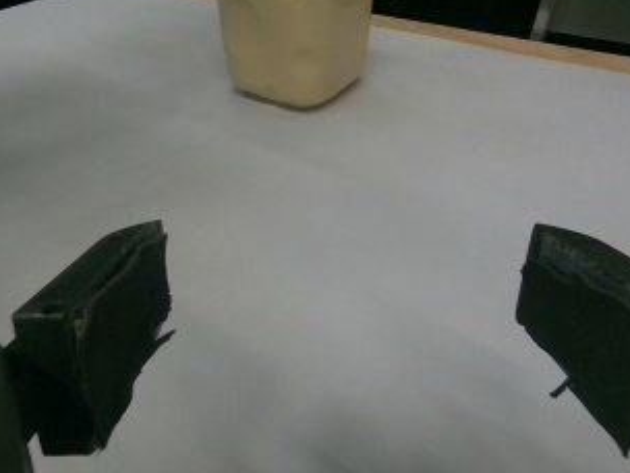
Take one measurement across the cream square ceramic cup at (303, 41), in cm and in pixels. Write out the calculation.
Actual size: about 9.7 cm
Edges: (224, 41), (367, 41)
Apparent size = 367 - 224 = 143 px
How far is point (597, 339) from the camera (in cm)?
7.4
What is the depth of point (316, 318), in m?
0.176
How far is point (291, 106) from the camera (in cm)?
30.9
